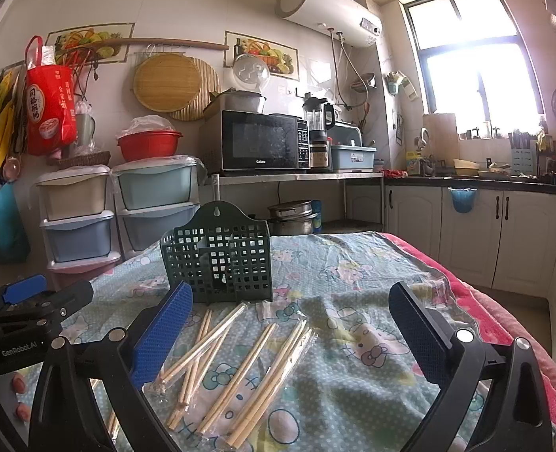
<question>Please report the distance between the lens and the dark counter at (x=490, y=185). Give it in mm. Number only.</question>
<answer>943</answer>
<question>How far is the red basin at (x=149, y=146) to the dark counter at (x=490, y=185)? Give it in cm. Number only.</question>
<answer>168.2</answer>
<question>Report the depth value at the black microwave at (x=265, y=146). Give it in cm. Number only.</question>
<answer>104.7</answer>
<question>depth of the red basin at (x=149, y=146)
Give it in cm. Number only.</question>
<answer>81.0</answer>
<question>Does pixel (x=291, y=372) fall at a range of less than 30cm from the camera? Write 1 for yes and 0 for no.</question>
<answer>1</answer>
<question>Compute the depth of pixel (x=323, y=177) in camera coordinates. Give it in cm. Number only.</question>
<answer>121.1</answer>
